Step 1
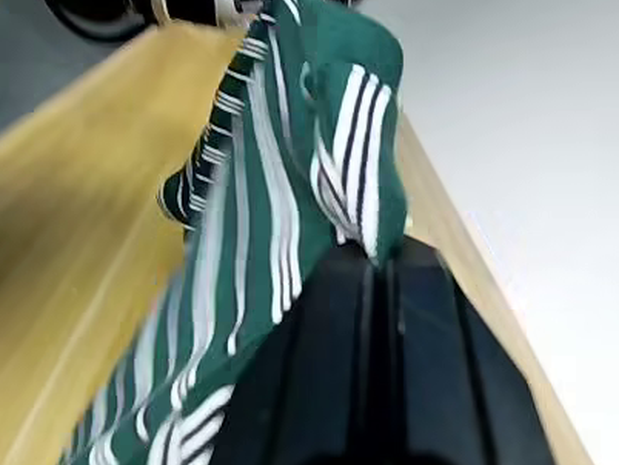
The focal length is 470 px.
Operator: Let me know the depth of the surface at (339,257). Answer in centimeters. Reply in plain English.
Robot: The surface at (339,257) has a depth from the camera of 8.1cm.
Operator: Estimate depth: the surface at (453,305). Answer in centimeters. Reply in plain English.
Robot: The surface at (453,305) is at a depth of 7.0cm.
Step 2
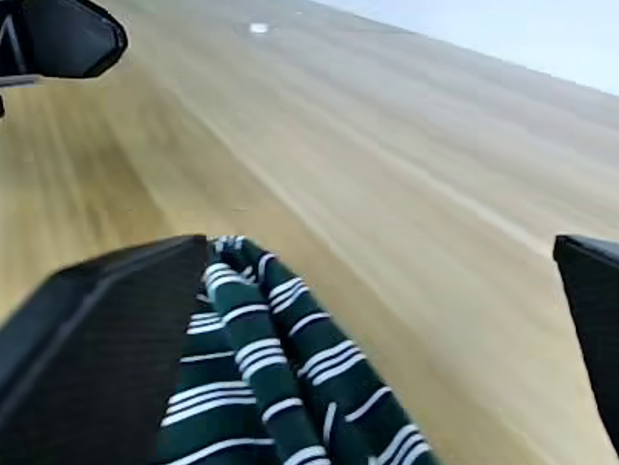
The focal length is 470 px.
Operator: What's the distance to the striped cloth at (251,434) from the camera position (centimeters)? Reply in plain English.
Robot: The range from the camera to the striped cloth at (251,434) is 17.1cm.
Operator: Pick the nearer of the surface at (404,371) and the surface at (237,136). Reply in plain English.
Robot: Between the surface at (404,371) and the surface at (237,136), the one more in the foreground is the surface at (404,371).
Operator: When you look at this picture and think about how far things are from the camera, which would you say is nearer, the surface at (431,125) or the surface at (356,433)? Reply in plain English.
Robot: Of the two, the surface at (431,125) and the surface at (356,433), the one nearest the camera is the surface at (356,433).
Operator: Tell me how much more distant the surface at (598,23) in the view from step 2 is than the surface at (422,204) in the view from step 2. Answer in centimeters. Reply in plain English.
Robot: The range offset of the surface at (598,23) in the view from step 2 beyond the surface at (422,204) in the view from step 2 is 18.3cm.
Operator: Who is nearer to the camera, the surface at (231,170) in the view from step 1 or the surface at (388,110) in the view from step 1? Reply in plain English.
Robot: Between the surface at (388,110) in the view from step 1 and the surface at (231,170) in the view from step 1, the nearer to the camera turns out to be the surface at (388,110) in the view from step 1.
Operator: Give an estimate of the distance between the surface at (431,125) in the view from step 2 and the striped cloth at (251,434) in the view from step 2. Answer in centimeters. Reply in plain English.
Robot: Taking depth into account, the surface at (431,125) in the view from step 2 and the striped cloth at (251,434) in the view from step 2 are 34.9cm apart.
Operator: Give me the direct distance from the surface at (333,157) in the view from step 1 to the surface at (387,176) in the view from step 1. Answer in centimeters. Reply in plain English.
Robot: The actual distance between the surface at (333,157) in the view from step 1 and the surface at (387,176) in the view from step 1 is close to 1.2cm.
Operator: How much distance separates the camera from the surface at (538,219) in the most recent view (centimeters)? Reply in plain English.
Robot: The surface at (538,219) in the most recent view is at a depth of 32.2cm.
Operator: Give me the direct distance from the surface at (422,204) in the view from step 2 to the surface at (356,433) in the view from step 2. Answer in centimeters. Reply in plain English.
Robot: Measured point to point, the surface at (422,204) in the view from step 2 and the surface at (356,433) in the view from step 2 are 19.2cm apart.
